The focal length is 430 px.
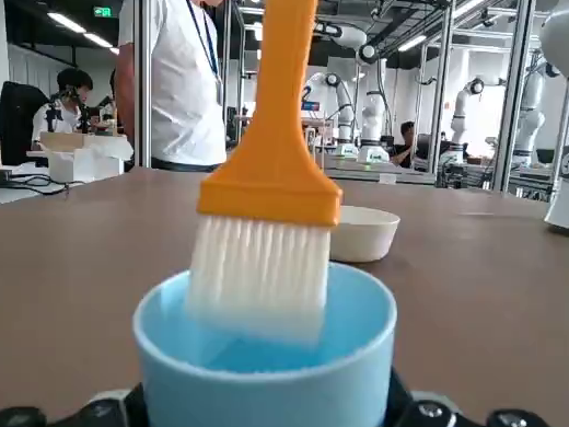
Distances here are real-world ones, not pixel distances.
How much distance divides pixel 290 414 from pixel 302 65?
8.6 cm

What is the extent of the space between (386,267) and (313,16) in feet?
1.206

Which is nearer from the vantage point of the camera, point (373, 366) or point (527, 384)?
point (373, 366)

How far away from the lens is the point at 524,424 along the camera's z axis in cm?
9.4

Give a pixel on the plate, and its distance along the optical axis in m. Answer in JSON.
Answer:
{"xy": [362, 232], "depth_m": 0.447}

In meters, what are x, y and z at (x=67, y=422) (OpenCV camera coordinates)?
(-0.051, 0.049, 0.100)

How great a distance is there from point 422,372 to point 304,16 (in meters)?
0.210

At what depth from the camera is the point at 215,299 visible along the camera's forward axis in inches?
4.63

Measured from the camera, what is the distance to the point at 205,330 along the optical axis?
0.133 m

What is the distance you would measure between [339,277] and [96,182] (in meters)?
1.010

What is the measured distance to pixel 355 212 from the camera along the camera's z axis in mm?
541

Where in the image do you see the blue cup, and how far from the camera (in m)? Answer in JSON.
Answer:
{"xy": [266, 387], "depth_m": 0.082}

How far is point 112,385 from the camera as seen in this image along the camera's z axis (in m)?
0.219

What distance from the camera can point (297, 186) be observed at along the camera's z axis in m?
0.113

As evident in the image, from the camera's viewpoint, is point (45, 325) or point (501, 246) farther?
point (501, 246)

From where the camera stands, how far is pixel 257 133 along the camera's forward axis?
11.5cm

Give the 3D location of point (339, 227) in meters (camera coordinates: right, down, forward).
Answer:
(0.059, 0.015, 0.447)

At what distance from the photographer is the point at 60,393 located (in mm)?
211

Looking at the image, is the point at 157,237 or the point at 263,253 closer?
the point at 263,253
